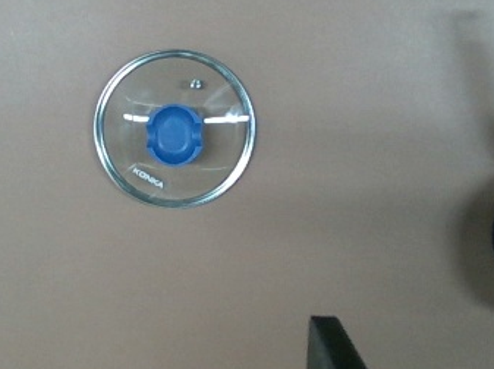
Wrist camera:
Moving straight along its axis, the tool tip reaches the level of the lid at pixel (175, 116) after 0.40 m.
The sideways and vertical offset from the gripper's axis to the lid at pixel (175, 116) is 0.01 m right and 0.04 m up.
